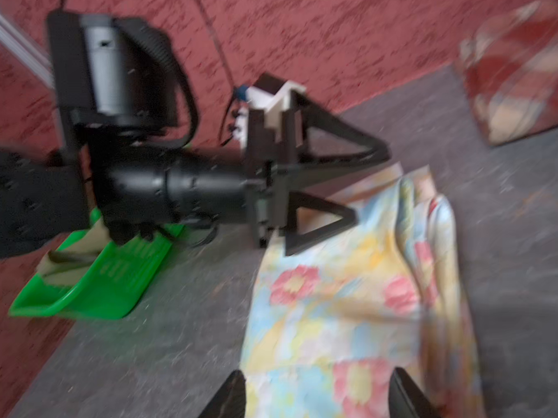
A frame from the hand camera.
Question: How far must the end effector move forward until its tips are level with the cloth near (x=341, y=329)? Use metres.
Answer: about 0.091 metres

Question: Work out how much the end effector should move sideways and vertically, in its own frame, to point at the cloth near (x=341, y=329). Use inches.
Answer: right: 0.9 inches / down: 2.7 inches

